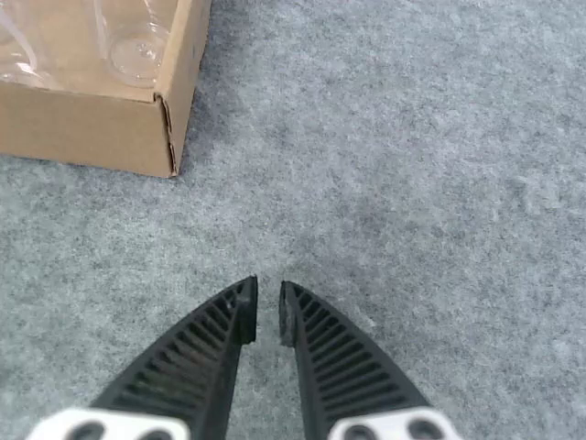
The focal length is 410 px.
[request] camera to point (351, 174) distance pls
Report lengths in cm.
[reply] 20.0
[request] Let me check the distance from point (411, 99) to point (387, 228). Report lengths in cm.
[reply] 7.8
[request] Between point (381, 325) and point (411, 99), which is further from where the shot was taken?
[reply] point (411, 99)
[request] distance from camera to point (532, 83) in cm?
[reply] 24.5
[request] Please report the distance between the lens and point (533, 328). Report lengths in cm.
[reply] 18.9
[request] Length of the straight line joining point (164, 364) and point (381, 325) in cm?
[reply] 10.8
